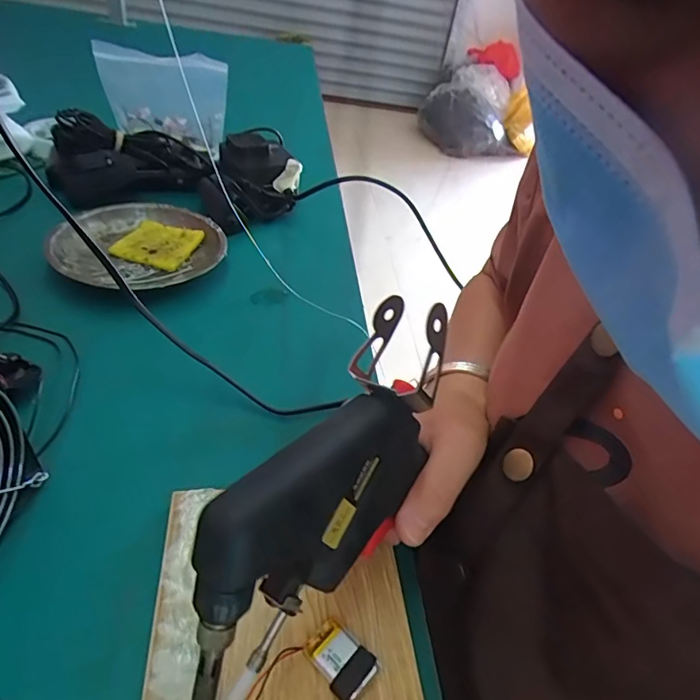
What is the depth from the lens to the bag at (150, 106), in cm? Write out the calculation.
Edge pixels: (95, 65), (228, 83)
True size parallel to the image plane ≈ 14.8 cm
Size in pixels = √((228 - 95)² + (83 - 65)²) = 134 px
Focal length ≈ 500 px
Distance = focal length × true size / size in pixels = 500 × 14.8 / 134 = 55.2 cm
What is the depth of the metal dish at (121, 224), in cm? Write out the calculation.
Edge pixels: (45, 246), (228, 246)
True size parallel to the image plane ≈ 16.7 cm
Size in pixels = 228 - 45 = 183 px
Distance = focal length × true size / size in pixels = 500 × 16.7 / 183 = 45.6 cm
